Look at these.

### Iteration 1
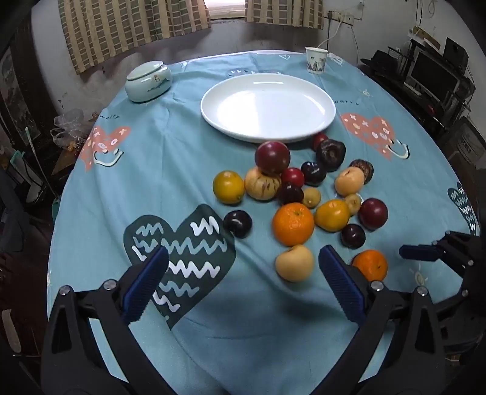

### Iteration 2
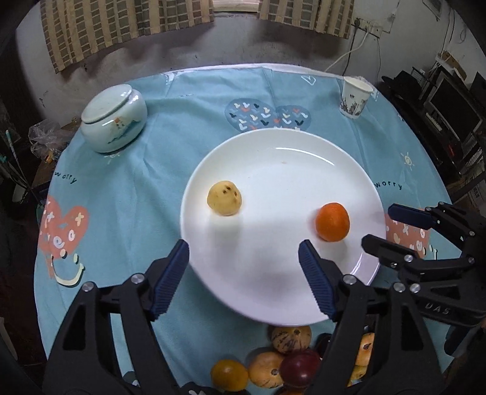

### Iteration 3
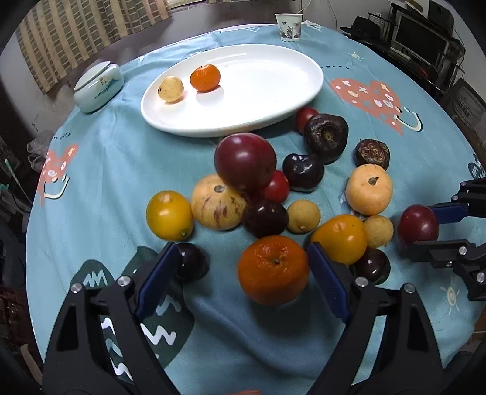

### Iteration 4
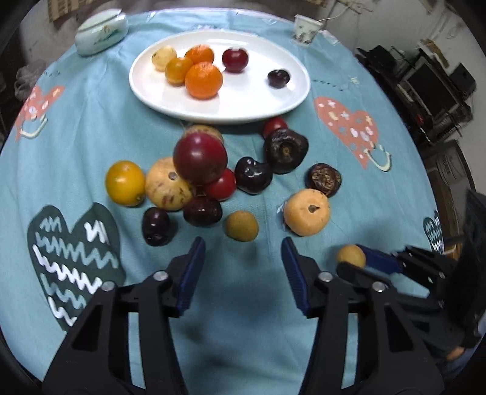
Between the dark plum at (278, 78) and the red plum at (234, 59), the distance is 0.067 metres.
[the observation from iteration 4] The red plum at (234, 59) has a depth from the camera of 0.211 metres.
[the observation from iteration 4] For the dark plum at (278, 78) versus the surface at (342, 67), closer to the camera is the dark plum at (278, 78).
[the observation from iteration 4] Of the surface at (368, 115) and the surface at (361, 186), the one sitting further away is the surface at (368, 115).
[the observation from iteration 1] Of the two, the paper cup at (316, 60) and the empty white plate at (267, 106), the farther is the paper cup.
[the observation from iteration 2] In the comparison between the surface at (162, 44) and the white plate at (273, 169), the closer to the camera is the white plate at (273, 169).
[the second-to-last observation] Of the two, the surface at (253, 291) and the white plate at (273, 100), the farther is the white plate at (273, 100).
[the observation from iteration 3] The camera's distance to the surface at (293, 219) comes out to 0.129 metres.
